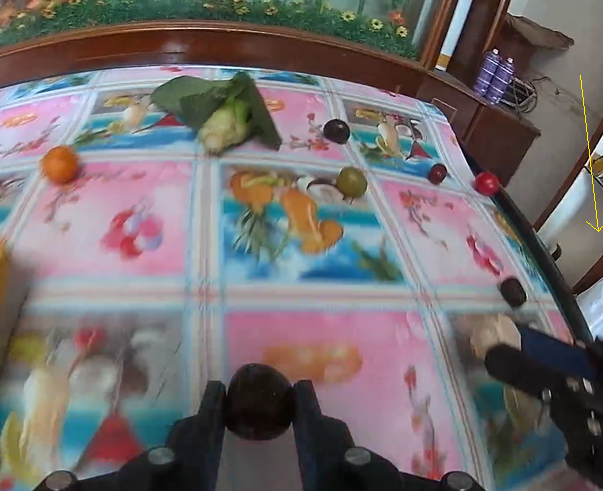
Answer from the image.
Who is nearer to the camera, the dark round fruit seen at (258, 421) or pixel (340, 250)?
The dark round fruit seen at (258, 421)
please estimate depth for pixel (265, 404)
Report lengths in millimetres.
104mm
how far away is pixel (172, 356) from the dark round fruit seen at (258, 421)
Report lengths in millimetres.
67mm
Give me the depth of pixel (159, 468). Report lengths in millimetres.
62mm
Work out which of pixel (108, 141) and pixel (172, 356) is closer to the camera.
Pixel (172, 356)
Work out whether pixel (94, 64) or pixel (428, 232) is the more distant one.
Pixel (94, 64)
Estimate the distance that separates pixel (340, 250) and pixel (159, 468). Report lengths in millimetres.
187mm
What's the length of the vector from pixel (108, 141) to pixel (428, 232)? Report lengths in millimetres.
298mm
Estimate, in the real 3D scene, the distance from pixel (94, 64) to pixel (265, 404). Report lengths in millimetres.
1220mm
